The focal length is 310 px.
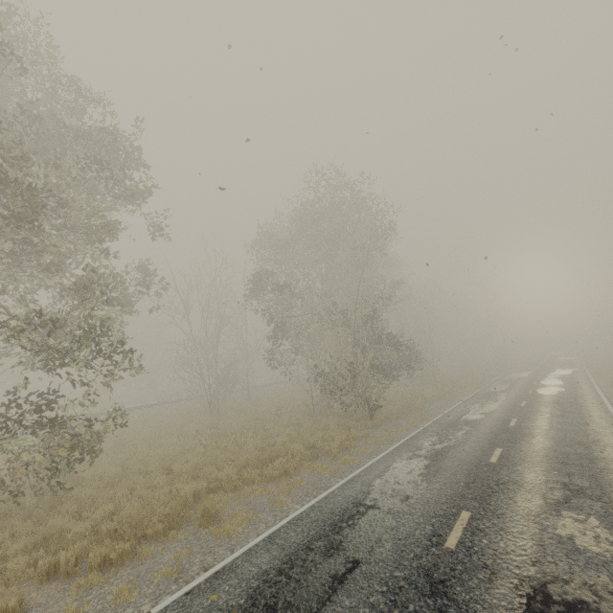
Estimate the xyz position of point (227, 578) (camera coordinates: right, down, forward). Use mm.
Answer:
(-1426, 4918, 5531)

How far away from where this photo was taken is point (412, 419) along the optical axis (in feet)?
58.2

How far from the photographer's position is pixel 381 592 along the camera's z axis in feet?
15.7

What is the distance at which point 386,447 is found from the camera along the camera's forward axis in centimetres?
1277

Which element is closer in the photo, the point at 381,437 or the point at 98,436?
the point at 98,436

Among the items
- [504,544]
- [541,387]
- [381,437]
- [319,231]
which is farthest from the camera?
[541,387]

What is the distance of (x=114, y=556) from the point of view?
21.4ft

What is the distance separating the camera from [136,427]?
21312 mm

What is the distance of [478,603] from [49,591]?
7.70 metres

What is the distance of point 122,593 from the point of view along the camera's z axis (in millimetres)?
5652

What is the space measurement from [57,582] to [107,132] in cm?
1219

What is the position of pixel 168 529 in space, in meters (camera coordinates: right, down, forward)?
(-3.55, 5.72, 7.87)

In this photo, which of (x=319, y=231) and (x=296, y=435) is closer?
(x=296, y=435)

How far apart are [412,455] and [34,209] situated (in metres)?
12.9

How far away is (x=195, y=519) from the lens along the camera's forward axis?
8227 mm

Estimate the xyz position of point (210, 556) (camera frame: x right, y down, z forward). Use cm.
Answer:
(-206, 535, 657)

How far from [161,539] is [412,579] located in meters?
5.78

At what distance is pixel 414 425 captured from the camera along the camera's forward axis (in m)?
15.7

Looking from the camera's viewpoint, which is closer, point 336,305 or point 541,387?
point 336,305

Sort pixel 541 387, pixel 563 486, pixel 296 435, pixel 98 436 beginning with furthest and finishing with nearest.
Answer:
pixel 541 387 → pixel 296 435 → pixel 98 436 → pixel 563 486

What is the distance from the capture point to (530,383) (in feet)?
83.5
